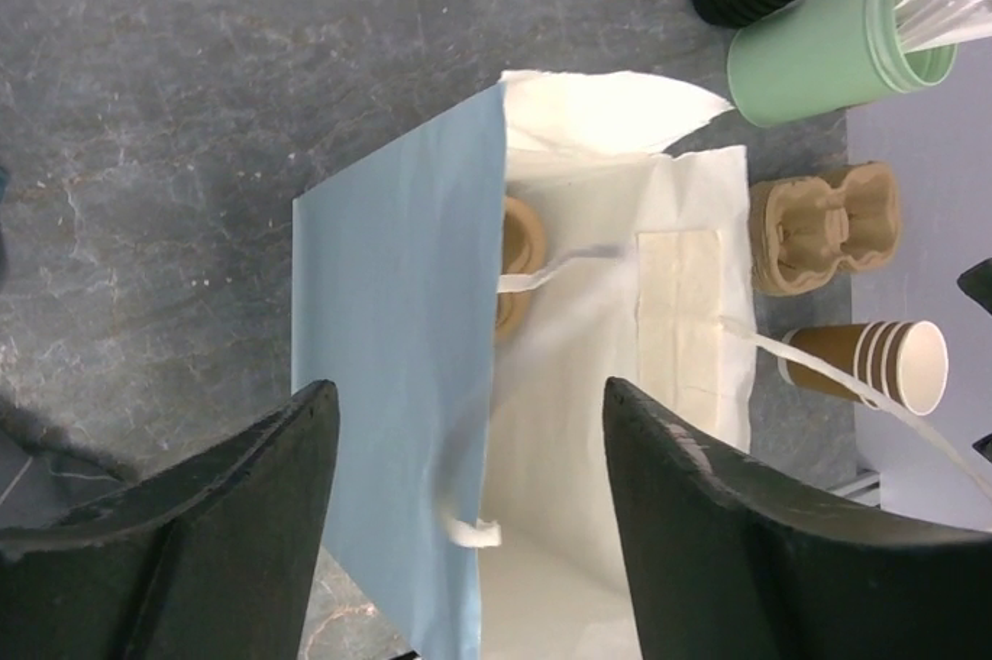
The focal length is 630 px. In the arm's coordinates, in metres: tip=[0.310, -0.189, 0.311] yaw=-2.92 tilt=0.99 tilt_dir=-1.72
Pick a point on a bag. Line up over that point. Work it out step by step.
Bag: at (595, 145)
Where the gripper would land: (254, 348)
Error right in the picture ≈ 0.090 m
Error up in the picture ≈ 0.085 m
Picture right, in the arm's axes = (cos(yaw), sin(yaw)) = (cos(-2.92), sin(-2.92)) = (-0.976, -0.220)
Picture up, in the arm's axes = (-sin(yaw), cos(yaw)) = (0.220, -0.976)
Move = error right × picture right + error up × picture up = 0.090 × (-0.976, -0.220) + 0.085 × (0.220, -0.976) = (-0.069, -0.103) m
New position = tip + move = (0.310, -0.189) + (-0.069, -0.103) = (0.241, -0.292) m
Length of the move = √((-0.069)² + (-0.103)²) = 0.124 m
Lined up to begin with (within 0.02 m)? 0.124 ≥ 0.02, so no
